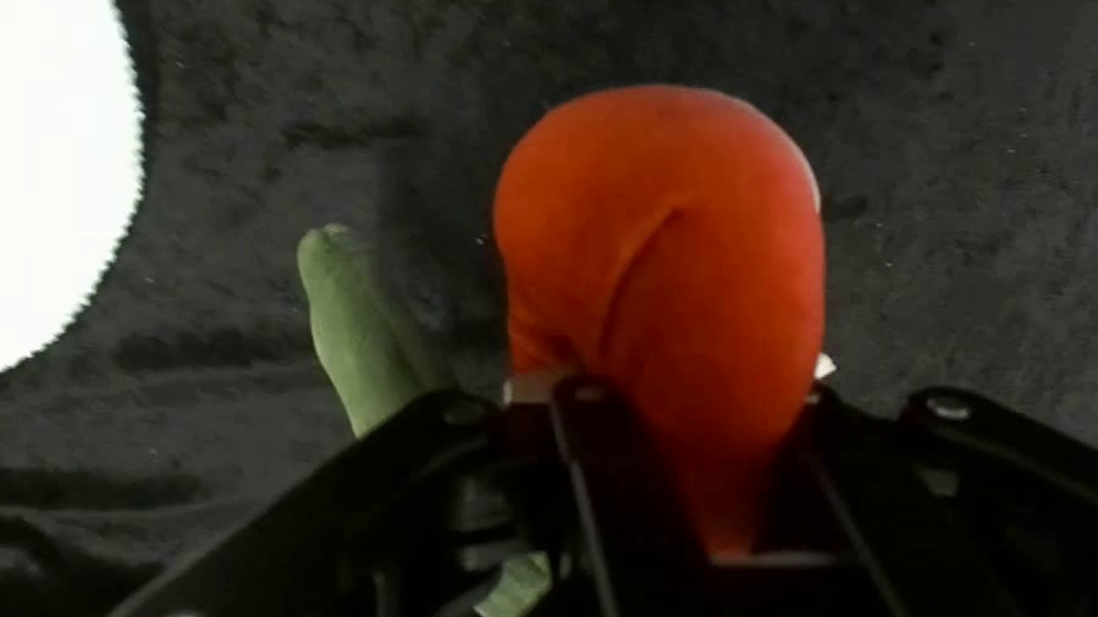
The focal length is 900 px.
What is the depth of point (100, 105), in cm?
27.5
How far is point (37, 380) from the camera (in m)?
0.34
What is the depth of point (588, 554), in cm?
8.8
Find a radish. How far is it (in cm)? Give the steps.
Pixel: (665, 241)
Endpoints: (507, 320), (825, 320)
Span in the image = 825 - 507 = 318 px
Physical span ≈ 4.9 cm
Distance from the camera = focal length · physical span / span in the image = 900 · 4.9 / 318 = 13.9 cm
